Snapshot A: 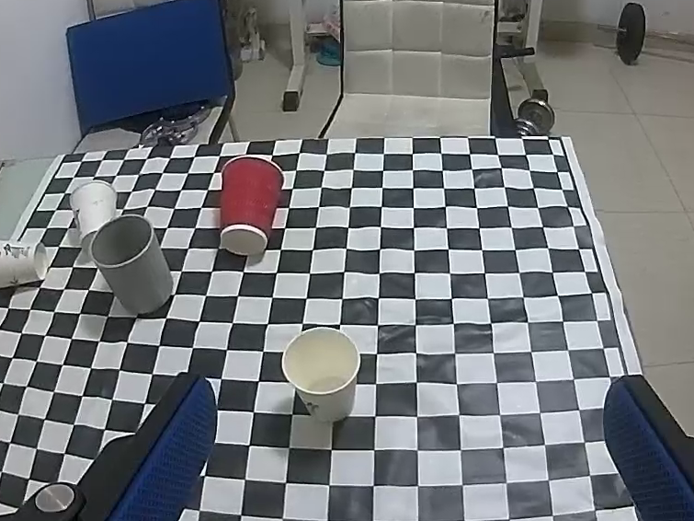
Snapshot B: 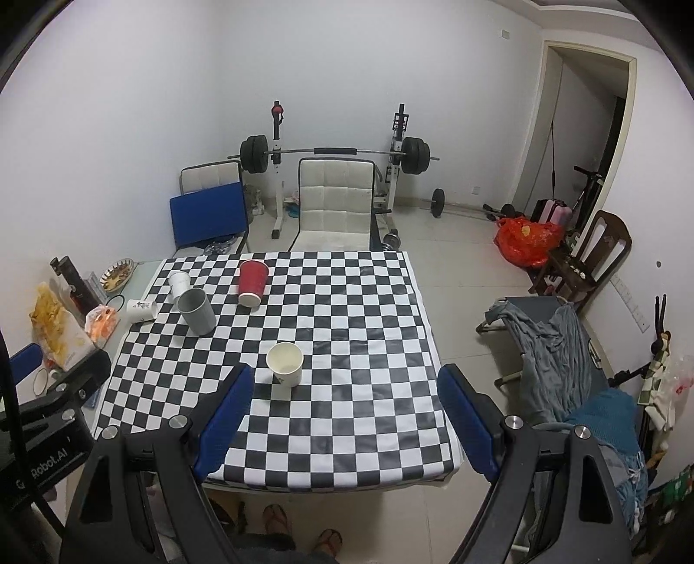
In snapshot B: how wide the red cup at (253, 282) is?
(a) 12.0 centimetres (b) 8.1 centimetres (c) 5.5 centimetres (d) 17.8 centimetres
(b) 8.1 centimetres
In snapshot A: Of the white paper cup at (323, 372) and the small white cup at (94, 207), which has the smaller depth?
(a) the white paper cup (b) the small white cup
(a) the white paper cup
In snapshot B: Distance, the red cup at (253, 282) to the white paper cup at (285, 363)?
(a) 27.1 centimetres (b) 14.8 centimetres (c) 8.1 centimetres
(a) 27.1 centimetres
